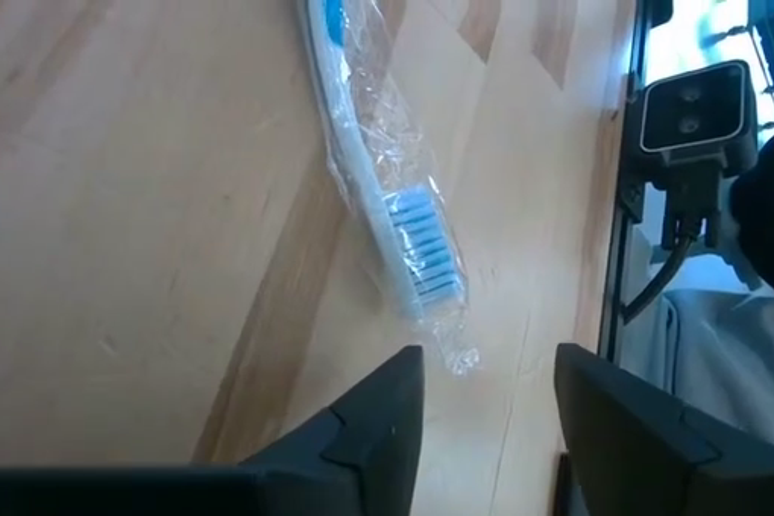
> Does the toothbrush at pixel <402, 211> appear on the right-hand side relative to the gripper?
no
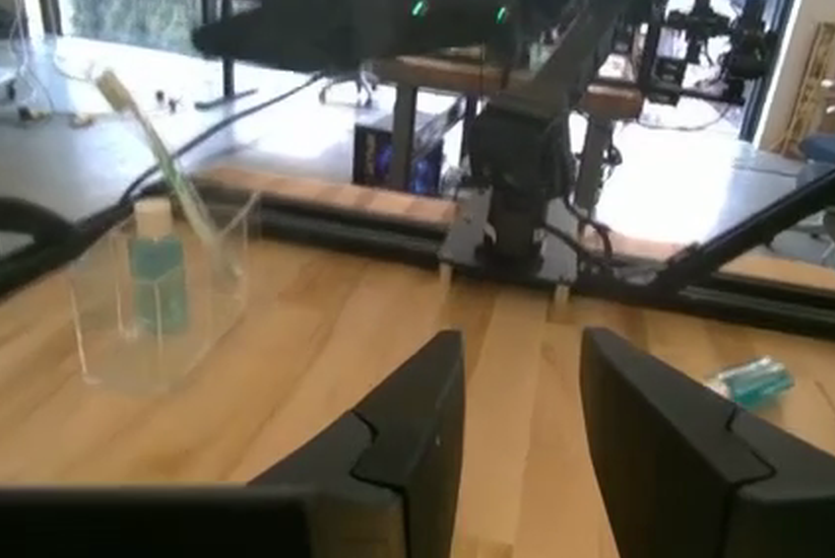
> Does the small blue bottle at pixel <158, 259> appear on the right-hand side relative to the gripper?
no
